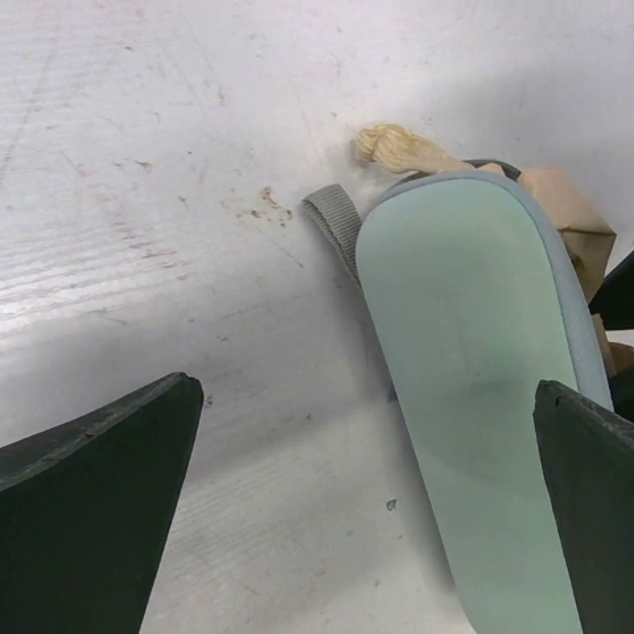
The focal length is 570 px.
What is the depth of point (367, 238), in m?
0.180
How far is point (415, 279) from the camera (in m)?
0.176
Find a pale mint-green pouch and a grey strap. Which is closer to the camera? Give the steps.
Pale mint-green pouch: pixel (470, 284), depth ≈ 16.9 cm
Grey strap: pixel (330, 208), depth ≈ 22.5 cm
Depths: 16.9 < 22.5
Answer: pale mint-green pouch
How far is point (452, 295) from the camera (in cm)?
17.2
